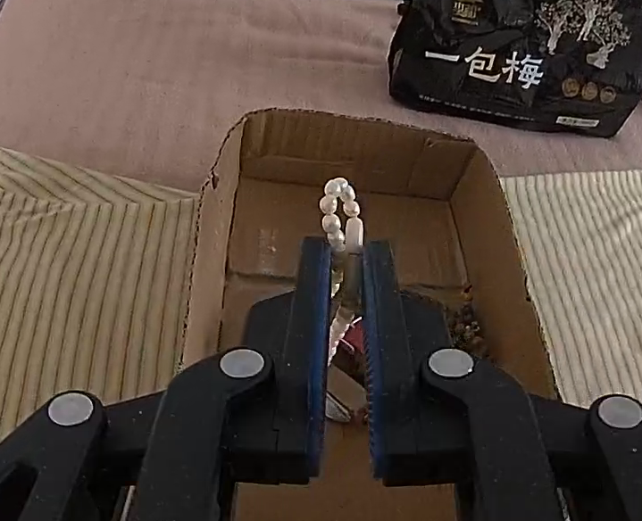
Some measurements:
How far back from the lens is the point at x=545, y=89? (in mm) The depth of the point at x=545, y=89 is 438mm.
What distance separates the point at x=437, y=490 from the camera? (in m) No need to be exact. From the lens, the point at x=437, y=490 is about 0.28m away.
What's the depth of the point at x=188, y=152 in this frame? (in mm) The distance between the lens and the point at x=188, y=152 is 391mm.
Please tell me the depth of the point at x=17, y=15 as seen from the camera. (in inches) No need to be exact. From the lens, the point at x=17, y=15 is about 17in away.
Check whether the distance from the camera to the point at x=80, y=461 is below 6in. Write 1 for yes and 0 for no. 1
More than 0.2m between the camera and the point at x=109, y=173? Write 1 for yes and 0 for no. 1
